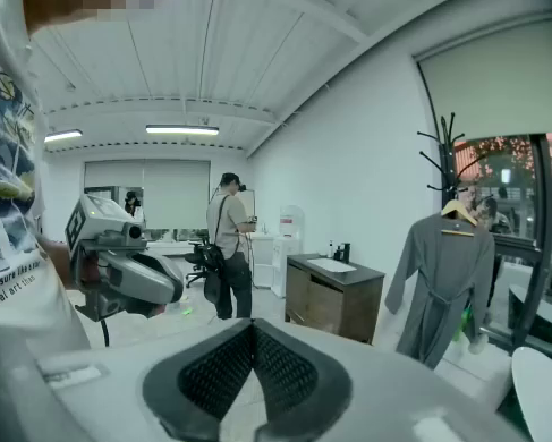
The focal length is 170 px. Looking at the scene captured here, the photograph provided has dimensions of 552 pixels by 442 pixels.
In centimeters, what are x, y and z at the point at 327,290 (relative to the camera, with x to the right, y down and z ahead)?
(36.8, 48.6, 114.5)

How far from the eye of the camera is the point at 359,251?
144.8 centimetres

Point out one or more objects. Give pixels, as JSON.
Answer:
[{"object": "rigid hanger", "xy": [458, 210]}]

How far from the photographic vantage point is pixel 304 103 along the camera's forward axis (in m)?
2.191

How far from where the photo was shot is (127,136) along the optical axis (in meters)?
2.767

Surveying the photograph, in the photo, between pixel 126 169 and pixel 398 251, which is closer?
pixel 398 251

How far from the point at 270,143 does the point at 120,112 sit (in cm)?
260.3

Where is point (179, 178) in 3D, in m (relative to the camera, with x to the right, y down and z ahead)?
(-2.319, -1.074, 3.740)

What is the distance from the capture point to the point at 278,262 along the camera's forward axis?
2.250 m

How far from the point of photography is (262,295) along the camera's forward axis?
2.260m

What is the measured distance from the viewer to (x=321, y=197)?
6.398ft

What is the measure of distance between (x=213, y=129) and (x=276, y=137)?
1.112m

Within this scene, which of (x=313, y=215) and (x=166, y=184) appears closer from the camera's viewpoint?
(x=313, y=215)

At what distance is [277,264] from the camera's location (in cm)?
228.5

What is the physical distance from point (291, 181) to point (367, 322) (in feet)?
6.543

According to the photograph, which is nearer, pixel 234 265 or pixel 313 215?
pixel 234 265

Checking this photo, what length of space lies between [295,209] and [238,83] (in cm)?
181.5

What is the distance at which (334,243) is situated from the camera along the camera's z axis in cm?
166.5
